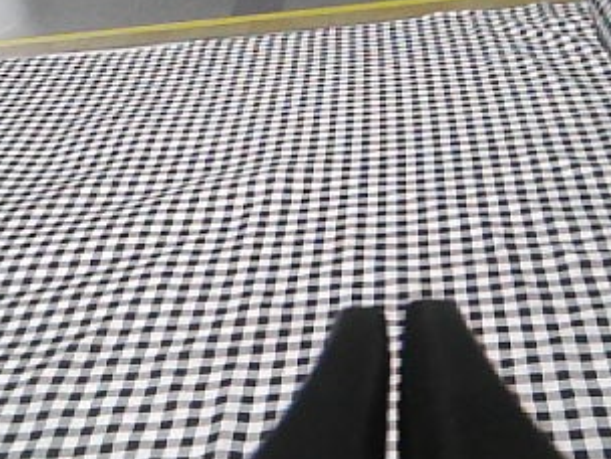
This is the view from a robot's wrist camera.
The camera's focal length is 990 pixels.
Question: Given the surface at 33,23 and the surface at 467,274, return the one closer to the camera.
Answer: The surface at 467,274

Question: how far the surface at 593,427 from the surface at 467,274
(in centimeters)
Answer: About 21.6 centimetres

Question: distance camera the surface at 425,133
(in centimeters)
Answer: About 114.2 centimetres

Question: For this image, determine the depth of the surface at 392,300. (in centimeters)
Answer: About 88.9 centimetres

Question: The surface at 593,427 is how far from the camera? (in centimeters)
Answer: About 72.1 centimetres

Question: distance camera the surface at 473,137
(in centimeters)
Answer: About 111.3 centimetres

